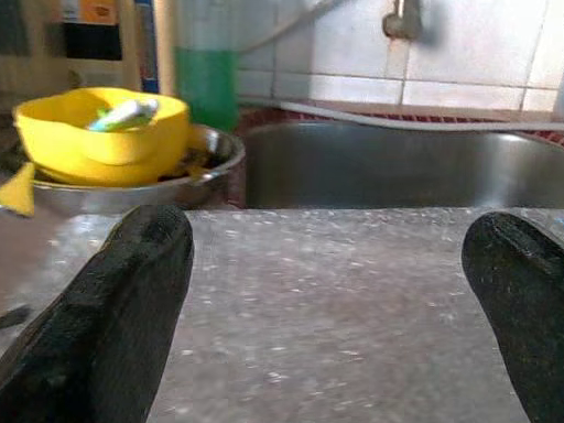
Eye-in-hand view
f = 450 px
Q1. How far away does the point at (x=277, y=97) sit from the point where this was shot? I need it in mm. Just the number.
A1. 615

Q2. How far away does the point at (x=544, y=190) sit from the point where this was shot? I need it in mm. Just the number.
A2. 534

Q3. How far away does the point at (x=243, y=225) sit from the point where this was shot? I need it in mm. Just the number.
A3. 243

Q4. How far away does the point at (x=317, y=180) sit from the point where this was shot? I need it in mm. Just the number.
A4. 579

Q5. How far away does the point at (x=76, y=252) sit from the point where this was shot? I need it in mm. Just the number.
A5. 221

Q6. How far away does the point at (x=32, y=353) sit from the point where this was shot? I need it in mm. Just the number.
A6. 59

